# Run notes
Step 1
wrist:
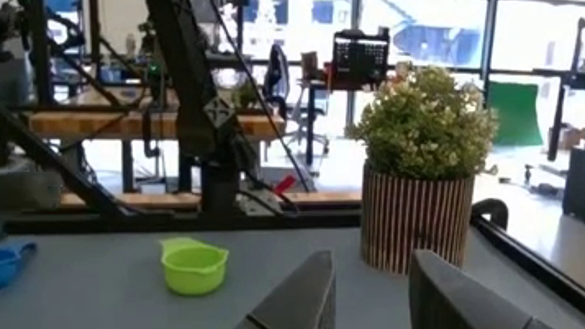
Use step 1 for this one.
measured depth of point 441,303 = 83 mm
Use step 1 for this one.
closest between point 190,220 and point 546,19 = Point 190,220
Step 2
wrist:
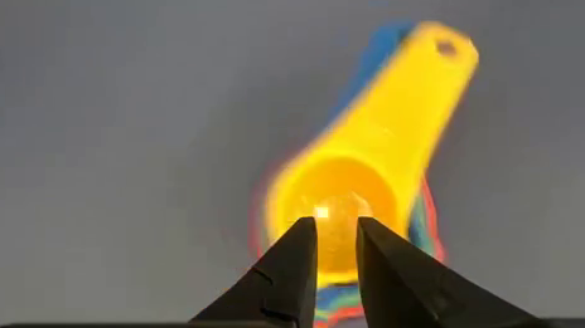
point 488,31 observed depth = 222 mm
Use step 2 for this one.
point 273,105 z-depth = 234 mm
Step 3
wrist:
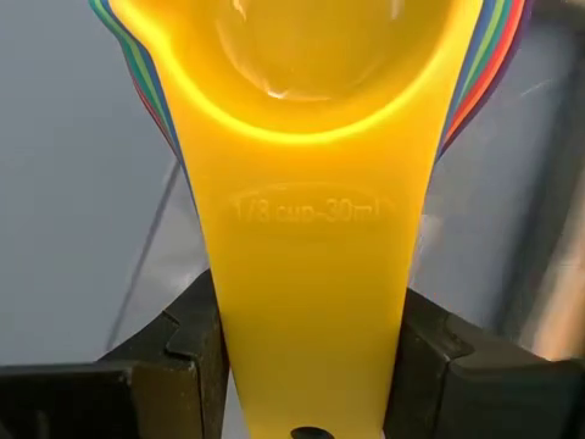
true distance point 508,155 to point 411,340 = 212 mm
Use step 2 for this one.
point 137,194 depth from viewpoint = 236 mm
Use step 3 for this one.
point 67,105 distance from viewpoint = 265 mm
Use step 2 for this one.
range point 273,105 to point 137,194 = 91 mm
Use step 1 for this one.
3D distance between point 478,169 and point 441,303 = 494 mm
